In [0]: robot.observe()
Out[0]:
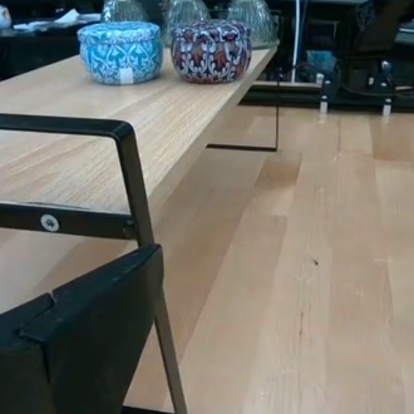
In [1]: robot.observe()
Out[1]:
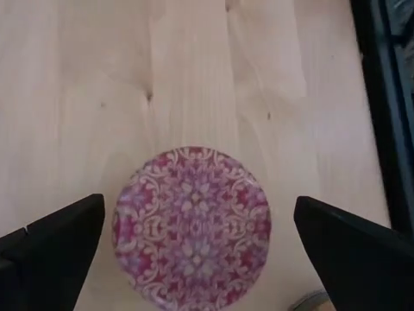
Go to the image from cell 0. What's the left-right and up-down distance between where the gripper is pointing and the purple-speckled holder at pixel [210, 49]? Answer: Slide 4.8 centimetres left and 5.2 centimetres up.
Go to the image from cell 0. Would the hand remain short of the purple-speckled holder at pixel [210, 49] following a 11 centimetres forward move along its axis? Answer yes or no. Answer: Yes.
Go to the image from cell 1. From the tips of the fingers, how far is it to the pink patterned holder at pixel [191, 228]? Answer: The fingertips are 1.1 centimetres from the pink patterned holder at pixel [191, 228].
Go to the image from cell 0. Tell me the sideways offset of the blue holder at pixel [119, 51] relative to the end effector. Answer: 12.0 centimetres left, roughly.
